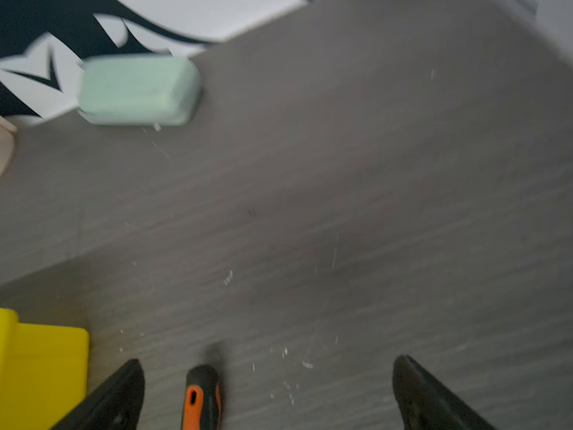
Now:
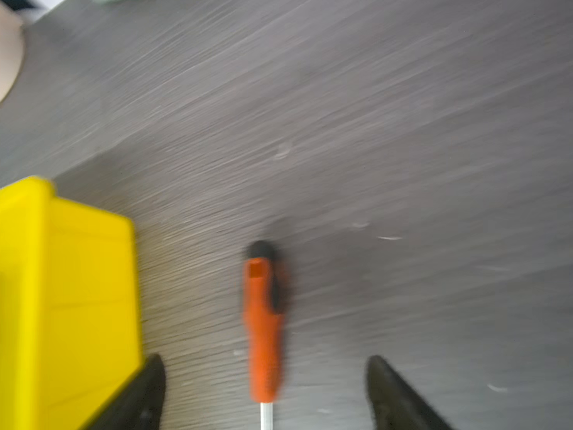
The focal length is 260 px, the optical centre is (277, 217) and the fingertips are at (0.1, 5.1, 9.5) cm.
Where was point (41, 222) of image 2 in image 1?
[2, 350]
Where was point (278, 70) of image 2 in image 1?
[231, 206]
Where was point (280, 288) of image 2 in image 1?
[216, 411]
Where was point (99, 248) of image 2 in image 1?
[55, 366]
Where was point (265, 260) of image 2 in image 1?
[202, 390]
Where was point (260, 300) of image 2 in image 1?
[196, 427]
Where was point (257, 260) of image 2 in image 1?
[196, 388]
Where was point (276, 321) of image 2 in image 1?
out of view
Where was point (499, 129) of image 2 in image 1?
[388, 278]
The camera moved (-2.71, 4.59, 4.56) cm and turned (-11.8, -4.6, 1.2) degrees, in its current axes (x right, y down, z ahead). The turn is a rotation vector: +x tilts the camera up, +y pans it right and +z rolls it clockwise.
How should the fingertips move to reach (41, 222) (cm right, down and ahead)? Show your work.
Match in image 1: (2, 350)
Lens distortion: small, but non-square pixels can throw off triangulation
Depth by eye ≈ 15.4 cm
Right of the camera = (x - centre x) * depth / focal length = (41 - 277) * 15.4 / 260 = -14.0 cm
Down from the camera = (y - centre y) * depth / focal length = (222 - 217) * 15.4 / 260 = 0.3 cm
From the fingertips = (right, down, depth) - fingertips = (-14.0, 0.3, 15.4) - (0.1, 5.1, 9.5) = (-14.1, -4.8, 5.9) cm
Between the fingers? no
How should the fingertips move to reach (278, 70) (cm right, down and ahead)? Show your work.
Match in image 1: (231, 206)
Lens distortion: small, but non-square pixels can throw off triangulation
Depth by eye ≈ 20.3 cm
Right of the camera ≈ 0.1 cm
Down from the camera ≈ -10.8 cm
From the fingertips = (right, down, depth) - fingertips = (0.1, -10.8, 20.3) - (0.1, 5.1, 9.5) = (0.0, -15.9, 10.8) cm
Between the fingers? no
